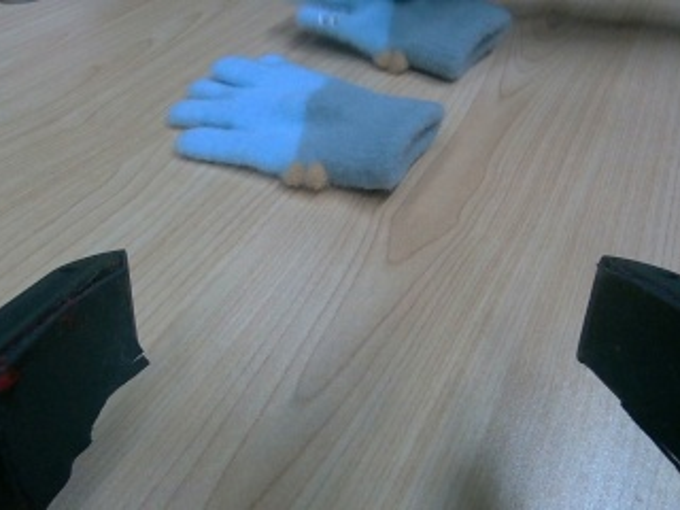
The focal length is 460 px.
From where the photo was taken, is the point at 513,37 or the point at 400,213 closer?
the point at 400,213

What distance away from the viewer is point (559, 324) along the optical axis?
147 mm

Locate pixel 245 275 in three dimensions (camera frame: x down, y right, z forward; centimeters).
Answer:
(0.7, -3.3, 16.0)

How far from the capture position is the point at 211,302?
152 millimetres

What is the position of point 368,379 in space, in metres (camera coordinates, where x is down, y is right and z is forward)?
(0.036, 0.008, 0.134)

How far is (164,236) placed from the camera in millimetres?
173

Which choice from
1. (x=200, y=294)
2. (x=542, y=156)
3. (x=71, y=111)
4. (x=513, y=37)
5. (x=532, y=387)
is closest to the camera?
(x=532, y=387)

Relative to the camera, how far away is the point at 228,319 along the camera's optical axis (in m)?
0.148

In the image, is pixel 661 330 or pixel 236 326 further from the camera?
pixel 236 326

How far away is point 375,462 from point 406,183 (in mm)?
113

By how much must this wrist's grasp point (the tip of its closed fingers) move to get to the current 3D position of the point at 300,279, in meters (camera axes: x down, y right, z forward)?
(0.001, -0.017, 0.045)

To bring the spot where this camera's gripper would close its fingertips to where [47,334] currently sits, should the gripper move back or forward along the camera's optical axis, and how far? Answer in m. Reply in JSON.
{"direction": "back", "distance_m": 0.052}

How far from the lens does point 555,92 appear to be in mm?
242

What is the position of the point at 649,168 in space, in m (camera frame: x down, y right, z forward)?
(-0.036, 0.129, 0.199)

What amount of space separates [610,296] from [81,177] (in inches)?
8.03

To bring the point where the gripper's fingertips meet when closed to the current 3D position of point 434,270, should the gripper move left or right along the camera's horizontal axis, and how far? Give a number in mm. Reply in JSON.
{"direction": "right", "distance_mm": 29}

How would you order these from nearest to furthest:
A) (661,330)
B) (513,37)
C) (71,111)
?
(661,330), (71,111), (513,37)

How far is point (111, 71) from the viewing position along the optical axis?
0.879 feet

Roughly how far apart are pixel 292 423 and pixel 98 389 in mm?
62

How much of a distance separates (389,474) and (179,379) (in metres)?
0.065

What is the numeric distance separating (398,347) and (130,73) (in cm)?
23.3

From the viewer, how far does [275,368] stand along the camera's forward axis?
13.6 centimetres

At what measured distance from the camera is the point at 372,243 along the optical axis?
6.71 inches

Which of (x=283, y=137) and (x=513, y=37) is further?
(x=513, y=37)

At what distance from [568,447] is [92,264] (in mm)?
121

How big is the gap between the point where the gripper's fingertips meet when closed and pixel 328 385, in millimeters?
36

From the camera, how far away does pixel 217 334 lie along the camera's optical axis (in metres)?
0.144
